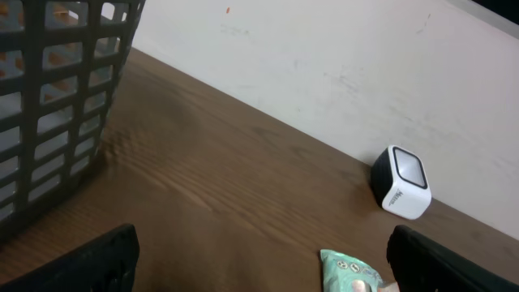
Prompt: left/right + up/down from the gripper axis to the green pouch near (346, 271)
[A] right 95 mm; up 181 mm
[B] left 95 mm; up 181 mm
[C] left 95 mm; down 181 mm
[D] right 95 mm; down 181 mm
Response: [D] right 95 mm; down 181 mm

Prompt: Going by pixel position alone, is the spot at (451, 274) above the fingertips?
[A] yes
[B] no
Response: [B] no

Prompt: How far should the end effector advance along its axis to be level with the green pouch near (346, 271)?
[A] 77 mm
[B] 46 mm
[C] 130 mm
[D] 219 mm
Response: [C] 130 mm

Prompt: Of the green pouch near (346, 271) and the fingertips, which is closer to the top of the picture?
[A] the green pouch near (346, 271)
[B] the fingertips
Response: [B] the fingertips

